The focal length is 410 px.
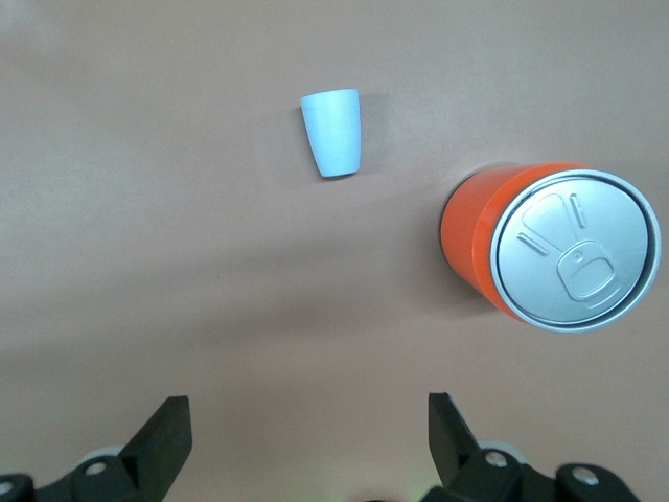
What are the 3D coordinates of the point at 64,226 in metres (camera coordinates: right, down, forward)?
(-0.426, -0.041, 0.625)

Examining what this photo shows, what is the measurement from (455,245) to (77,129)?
0.569 metres

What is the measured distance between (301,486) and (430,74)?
2.263ft

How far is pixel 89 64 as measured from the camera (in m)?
0.579

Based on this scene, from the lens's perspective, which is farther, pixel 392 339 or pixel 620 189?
pixel 392 339

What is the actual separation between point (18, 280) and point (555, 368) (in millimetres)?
867

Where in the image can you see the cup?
(332, 131)

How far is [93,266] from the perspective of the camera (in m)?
0.635

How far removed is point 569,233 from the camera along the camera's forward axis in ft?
1.288

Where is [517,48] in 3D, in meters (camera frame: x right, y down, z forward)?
(0.246, -0.278, 0.546)

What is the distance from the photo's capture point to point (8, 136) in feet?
1.981

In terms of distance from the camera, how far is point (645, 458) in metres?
0.645

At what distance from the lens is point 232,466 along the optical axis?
69.0 cm

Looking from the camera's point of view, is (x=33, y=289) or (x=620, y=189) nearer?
(x=620, y=189)

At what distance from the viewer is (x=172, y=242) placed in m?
0.621

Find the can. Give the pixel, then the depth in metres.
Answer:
[549, 250], 0.397 metres

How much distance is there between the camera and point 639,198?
15.00 inches

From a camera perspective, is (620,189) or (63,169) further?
(63,169)

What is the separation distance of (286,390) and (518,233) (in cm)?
44.2
